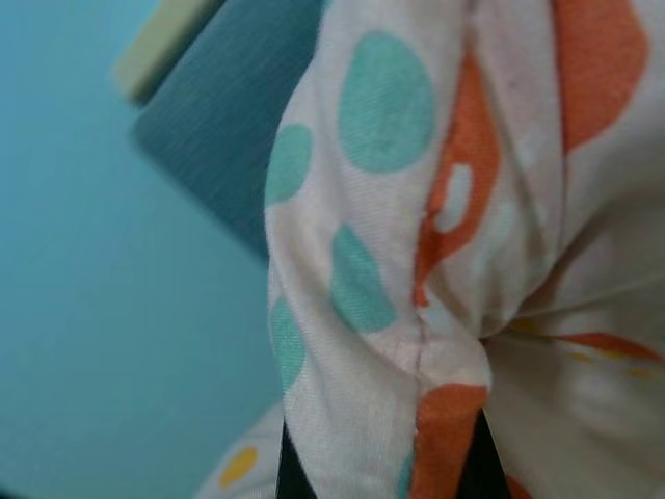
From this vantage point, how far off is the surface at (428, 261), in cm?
6.2cm
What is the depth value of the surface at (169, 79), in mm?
215mm
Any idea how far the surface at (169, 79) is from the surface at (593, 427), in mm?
227mm
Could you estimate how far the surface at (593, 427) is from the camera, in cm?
10.8cm
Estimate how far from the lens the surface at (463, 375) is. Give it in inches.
2.4in
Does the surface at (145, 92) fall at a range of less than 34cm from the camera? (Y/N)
Y
